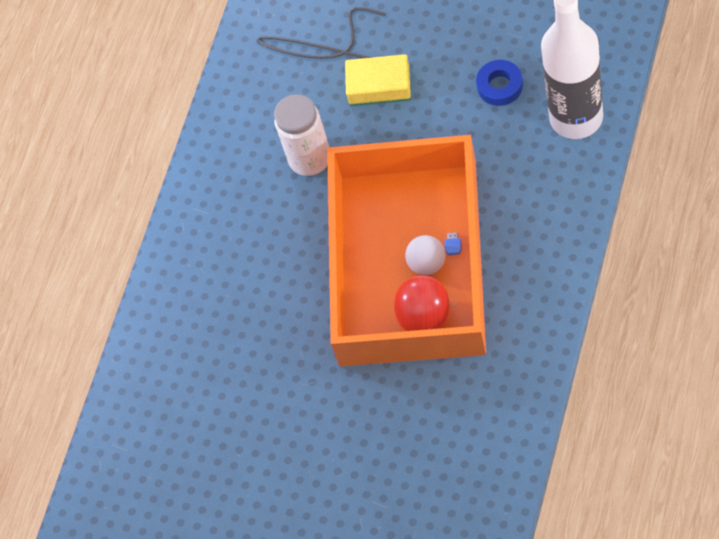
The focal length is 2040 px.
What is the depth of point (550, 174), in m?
2.85
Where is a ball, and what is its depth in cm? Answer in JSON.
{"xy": [425, 255], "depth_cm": 276.4}
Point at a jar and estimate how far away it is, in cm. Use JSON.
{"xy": [302, 135], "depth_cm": 280.6}
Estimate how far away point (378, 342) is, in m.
2.70
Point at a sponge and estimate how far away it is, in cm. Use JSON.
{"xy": [378, 80], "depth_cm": 292.1}
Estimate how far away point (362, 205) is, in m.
2.87
